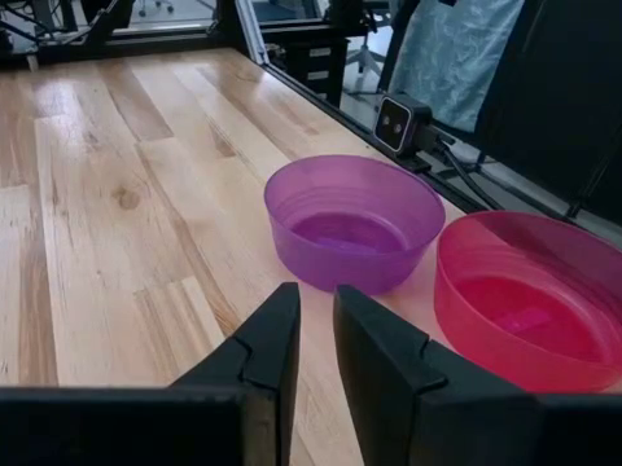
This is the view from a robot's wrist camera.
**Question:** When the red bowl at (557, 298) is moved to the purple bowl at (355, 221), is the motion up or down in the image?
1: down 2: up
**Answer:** 2

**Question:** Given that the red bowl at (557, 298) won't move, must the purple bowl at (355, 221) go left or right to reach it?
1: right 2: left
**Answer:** 1

